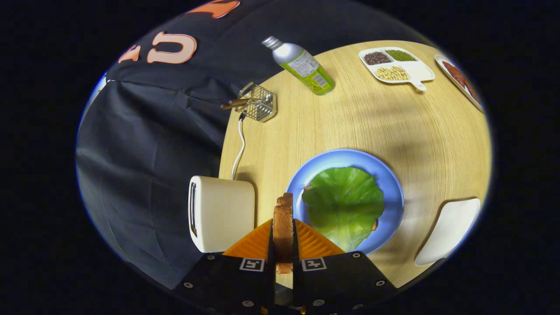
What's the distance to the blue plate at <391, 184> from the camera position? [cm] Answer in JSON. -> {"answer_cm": 15.3}
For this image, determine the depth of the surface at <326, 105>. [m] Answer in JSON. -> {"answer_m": 0.283}
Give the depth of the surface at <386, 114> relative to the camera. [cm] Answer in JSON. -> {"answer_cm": 19.0}
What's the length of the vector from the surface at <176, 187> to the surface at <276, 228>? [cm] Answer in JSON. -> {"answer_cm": 82.1}
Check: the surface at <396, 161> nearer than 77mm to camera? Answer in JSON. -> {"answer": false}
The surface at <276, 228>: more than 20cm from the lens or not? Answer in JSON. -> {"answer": false}
